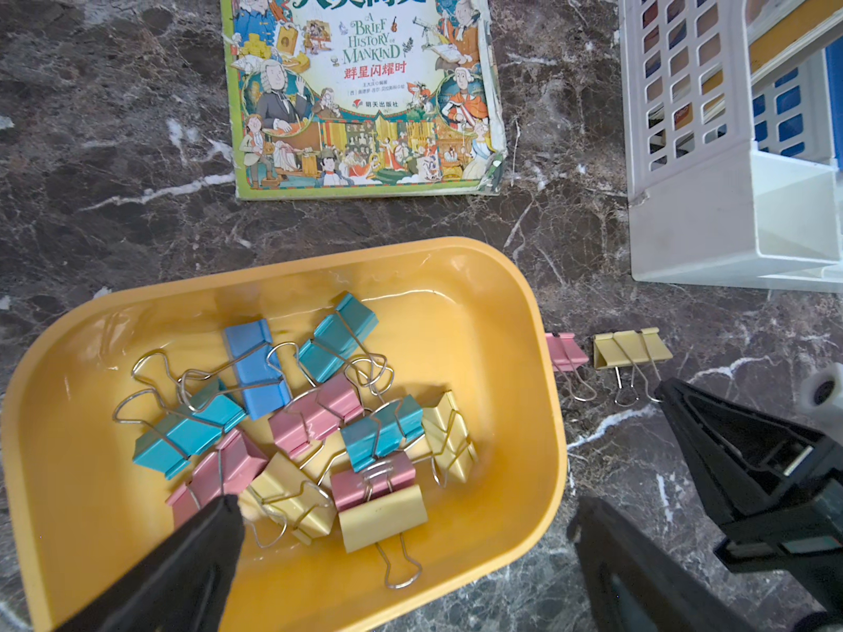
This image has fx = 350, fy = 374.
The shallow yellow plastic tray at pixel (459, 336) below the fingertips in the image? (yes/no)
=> No.
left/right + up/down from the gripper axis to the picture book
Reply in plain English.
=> Lining the jaws up with the picture book requires a translation of 2.9 cm left and 10.4 cm up.
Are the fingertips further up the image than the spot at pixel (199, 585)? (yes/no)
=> Yes.
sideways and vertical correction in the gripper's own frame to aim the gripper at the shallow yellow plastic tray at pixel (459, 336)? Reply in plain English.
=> To line the gripper up with the shallow yellow plastic tray at pixel (459, 336) in its own frame, it should move 3.7 cm right and 3.9 cm down.
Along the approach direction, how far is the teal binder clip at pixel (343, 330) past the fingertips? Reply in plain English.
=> Depth-wise, along the approach, the teal binder clip at pixel (343, 330) lies in front of the fingers by 12.7 cm.
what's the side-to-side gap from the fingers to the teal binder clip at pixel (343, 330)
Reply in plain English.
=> Laterally, the teal binder clip at pixel (343, 330) lies away from the gripper tips by 3.9 cm left.
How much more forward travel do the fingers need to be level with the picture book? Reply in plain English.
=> Projected onto the approach axis, the distance from the fingertips to the picture book comes to 21.8 cm.
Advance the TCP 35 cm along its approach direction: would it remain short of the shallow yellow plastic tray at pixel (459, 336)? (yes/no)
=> no
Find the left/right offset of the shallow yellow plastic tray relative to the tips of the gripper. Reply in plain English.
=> The side-to-side move that centers the gripper on the shallow yellow plastic tray is 3.7 cm right.
